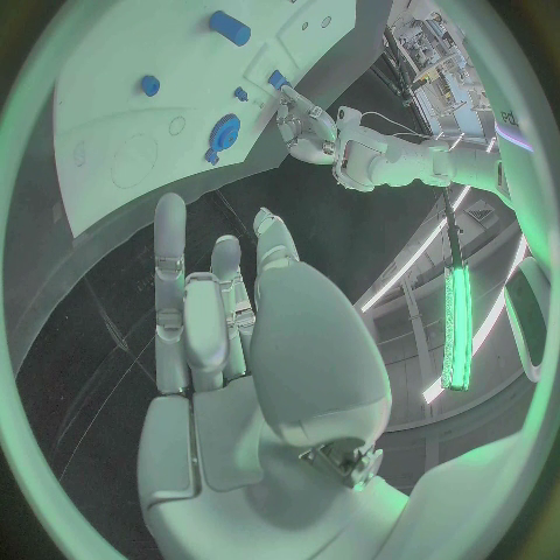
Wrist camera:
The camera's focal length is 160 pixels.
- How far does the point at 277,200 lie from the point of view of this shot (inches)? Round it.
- 35 in or so.
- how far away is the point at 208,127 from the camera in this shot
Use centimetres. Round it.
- The depth is 19 cm.
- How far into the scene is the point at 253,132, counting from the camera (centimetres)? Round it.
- Roughly 31 cm.
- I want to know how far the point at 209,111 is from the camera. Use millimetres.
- 163 mm, roughly.
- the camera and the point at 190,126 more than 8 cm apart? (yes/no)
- yes
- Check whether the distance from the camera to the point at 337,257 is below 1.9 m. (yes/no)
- yes
